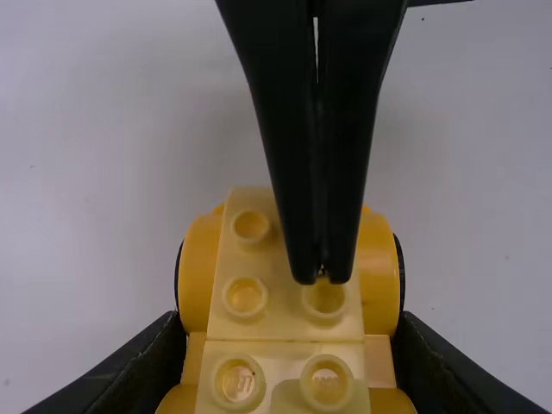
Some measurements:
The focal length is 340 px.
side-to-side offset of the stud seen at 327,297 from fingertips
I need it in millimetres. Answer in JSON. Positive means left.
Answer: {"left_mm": -8}
